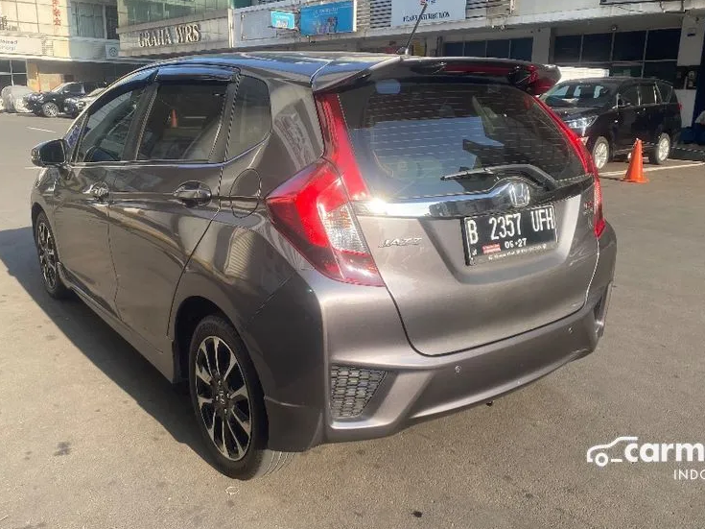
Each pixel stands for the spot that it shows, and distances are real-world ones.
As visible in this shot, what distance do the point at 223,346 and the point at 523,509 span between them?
1.34 meters

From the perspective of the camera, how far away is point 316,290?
6.88 ft

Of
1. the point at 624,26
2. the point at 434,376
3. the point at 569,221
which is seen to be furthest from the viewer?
the point at 624,26

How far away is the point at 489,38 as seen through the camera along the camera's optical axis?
22.7 m

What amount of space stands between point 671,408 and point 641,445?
0.44 m

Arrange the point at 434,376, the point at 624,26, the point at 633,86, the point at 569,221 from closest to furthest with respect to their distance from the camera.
the point at 434,376
the point at 569,221
the point at 633,86
the point at 624,26

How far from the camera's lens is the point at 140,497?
2524mm

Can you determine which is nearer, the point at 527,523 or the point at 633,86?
the point at 527,523

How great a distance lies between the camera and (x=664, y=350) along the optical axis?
387cm

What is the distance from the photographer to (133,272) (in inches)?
122

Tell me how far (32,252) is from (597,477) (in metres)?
5.41

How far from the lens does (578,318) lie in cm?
267

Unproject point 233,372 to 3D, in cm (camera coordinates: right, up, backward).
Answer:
(-47, -43, -251)

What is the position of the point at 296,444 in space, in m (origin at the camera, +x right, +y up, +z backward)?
(-0.20, -0.65, -2.27)

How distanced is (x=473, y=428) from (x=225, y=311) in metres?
1.37

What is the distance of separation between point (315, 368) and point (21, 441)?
5.51ft

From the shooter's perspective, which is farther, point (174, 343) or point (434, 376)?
point (174, 343)

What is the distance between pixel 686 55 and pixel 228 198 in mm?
19452

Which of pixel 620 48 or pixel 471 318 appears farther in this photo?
pixel 620 48

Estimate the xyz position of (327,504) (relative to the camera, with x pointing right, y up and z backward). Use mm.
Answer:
(-98, -943, -2483)

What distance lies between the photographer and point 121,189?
3195 millimetres

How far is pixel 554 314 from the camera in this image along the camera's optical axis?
259cm

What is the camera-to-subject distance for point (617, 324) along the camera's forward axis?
4292 mm
